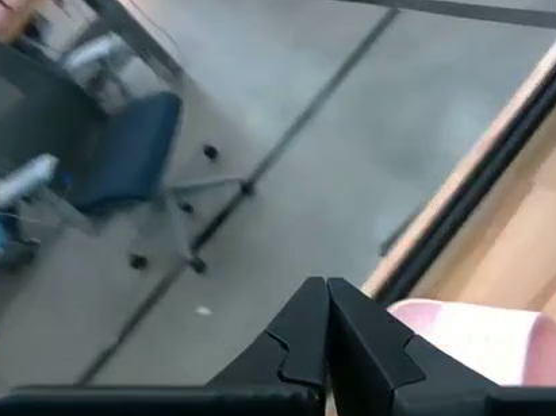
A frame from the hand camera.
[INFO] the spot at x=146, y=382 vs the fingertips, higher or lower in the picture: lower
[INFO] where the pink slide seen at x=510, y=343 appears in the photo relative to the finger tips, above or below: below
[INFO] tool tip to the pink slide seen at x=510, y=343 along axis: 14.9 cm
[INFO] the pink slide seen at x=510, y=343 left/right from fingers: right: 13.4 cm
